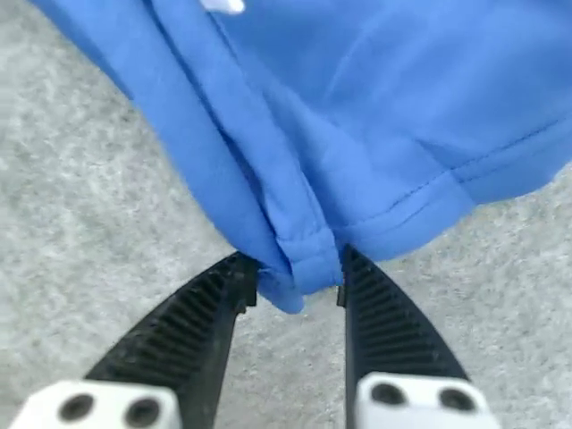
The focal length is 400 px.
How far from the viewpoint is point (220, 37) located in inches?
4.62

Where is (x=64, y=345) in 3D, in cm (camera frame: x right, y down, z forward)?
(-9.1, 5.7, 17.1)

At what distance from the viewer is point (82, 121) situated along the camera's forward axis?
135mm

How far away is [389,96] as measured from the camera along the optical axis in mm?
130

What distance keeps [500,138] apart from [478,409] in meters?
0.094

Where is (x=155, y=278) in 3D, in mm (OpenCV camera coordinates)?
(-50, 28, 162)

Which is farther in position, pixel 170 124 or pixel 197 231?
pixel 197 231

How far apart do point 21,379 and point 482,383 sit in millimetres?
214

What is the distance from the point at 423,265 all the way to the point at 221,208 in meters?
0.092

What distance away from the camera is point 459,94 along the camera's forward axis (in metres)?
0.129

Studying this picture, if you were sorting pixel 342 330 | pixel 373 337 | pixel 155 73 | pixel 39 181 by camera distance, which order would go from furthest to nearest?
pixel 342 330, pixel 39 181, pixel 155 73, pixel 373 337

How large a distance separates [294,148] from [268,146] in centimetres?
1.0

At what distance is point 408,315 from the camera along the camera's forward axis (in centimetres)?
10.2

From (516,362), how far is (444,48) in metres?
0.158

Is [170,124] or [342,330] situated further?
[342,330]

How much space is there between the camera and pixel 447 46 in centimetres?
12.3

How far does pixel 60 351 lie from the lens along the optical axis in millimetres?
172

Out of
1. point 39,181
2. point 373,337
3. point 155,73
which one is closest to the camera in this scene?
point 373,337

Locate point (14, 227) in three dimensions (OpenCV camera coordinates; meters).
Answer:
(-0.097, 0.007, 0.148)

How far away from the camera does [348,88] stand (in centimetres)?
12.9

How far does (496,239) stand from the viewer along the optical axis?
0.169 m

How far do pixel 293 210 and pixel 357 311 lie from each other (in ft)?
0.136
